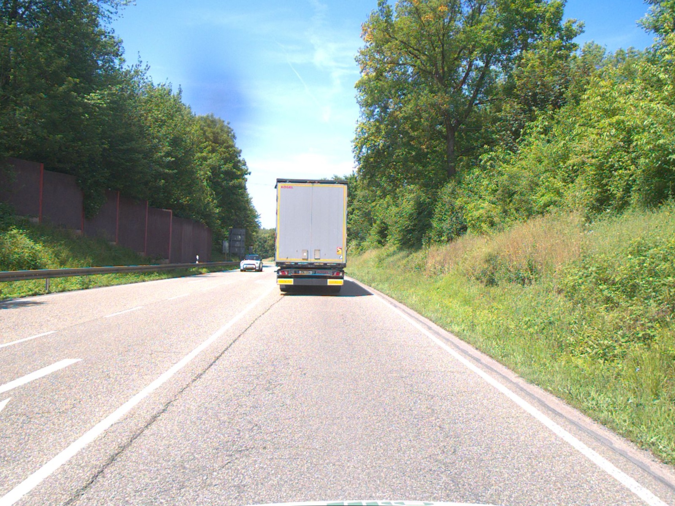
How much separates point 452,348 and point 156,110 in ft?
144

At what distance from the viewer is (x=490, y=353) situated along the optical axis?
34.6 ft

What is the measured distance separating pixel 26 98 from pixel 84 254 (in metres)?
7.78

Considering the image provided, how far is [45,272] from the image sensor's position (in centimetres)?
2441

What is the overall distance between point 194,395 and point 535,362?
4.58 metres

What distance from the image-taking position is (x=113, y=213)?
43311 millimetres

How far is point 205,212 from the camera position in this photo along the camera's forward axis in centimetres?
6769

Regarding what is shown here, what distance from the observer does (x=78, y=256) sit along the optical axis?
112 feet

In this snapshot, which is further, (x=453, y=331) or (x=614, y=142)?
(x=614, y=142)

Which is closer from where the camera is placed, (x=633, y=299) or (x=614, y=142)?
(x=633, y=299)

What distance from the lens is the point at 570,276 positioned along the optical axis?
14.1 meters

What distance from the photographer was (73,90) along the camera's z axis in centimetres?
3871

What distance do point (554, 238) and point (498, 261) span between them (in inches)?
127

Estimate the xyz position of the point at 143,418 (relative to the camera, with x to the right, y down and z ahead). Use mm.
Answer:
(-1758, 1430, 6196)

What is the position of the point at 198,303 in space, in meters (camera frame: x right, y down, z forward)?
(-4.11, 1.42, 20.19)

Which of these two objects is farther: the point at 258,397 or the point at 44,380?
the point at 44,380

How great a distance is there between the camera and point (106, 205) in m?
42.5

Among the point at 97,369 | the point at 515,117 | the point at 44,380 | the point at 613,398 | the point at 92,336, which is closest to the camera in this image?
the point at 613,398

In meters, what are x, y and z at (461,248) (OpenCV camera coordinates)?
(4.95, -0.17, 27.18)

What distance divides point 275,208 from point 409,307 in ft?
21.1

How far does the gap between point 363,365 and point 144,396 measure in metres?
3.23

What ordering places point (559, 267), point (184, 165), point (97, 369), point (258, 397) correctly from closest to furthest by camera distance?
point (258, 397)
point (97, 369)
point (559, 267)
point (184, 165)

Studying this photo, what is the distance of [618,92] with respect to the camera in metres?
20.1
